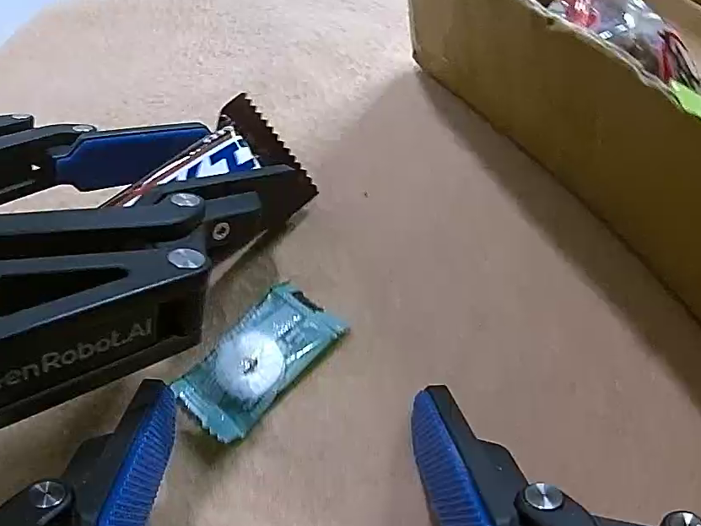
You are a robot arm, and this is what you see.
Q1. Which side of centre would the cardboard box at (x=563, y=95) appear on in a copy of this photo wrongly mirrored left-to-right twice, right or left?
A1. Right.

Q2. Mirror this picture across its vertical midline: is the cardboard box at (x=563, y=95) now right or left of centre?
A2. Left.

